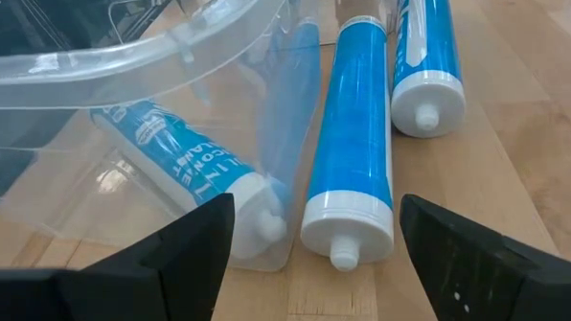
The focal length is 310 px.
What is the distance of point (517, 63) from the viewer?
269mm

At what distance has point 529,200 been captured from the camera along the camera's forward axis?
0.591ft

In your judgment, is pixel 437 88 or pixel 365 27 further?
pixel 365 27

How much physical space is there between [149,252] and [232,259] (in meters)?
0.13

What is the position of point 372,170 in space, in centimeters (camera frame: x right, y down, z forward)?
(4.5, 0.5, 16.1)

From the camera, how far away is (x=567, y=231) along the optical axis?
0.16 m

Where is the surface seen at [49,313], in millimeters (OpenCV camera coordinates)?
(-28, 18, 36)

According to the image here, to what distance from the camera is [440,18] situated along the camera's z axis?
0.790 feet

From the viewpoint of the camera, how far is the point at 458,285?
0.07 metres

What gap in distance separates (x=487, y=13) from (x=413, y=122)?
220mm

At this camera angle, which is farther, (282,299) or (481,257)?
(282,299)

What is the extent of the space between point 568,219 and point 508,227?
0.101 feet

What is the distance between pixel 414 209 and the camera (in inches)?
3.79

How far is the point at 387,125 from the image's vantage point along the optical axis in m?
0.20

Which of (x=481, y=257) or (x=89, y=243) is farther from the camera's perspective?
(x=89, y=243)

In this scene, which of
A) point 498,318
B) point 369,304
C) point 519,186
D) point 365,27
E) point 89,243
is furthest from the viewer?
point 365,27

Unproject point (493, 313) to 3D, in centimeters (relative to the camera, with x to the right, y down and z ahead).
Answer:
(4.4, 3.2, 6.4)

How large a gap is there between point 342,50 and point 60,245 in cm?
26.3

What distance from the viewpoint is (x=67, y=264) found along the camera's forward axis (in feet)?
0.70

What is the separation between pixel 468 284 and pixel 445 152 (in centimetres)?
16.6

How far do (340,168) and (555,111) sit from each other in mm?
181

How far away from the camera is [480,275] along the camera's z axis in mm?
68

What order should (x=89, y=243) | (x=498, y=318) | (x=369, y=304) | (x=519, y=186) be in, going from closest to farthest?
(x=498, y=318) < (x=369, y=304) < (x=519, y=186) < (x=89, y=243)
